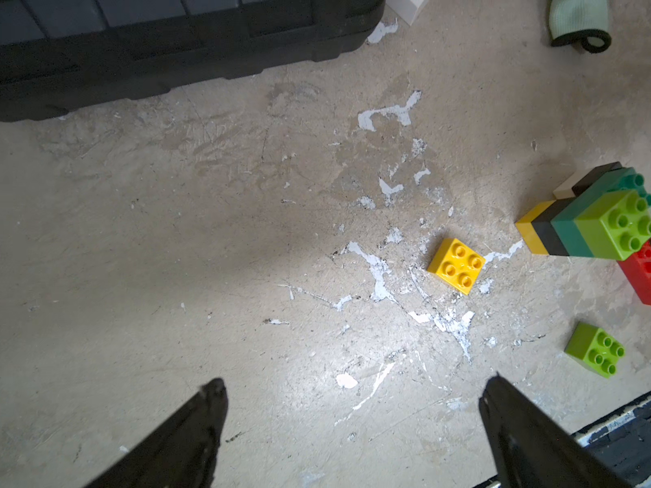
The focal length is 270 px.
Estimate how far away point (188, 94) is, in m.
0.20
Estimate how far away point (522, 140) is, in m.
0.25
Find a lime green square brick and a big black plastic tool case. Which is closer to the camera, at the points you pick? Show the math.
Lime green square brick: pixel (593, 348), depth ≈ 23.9 cm
Big black plastic tool case: pixel (61, 55), depth ≈ 14.0 cm
Compare the depths: 14.0 < 23.9
Closer: big black plastic tool case
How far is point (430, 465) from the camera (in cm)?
23.4
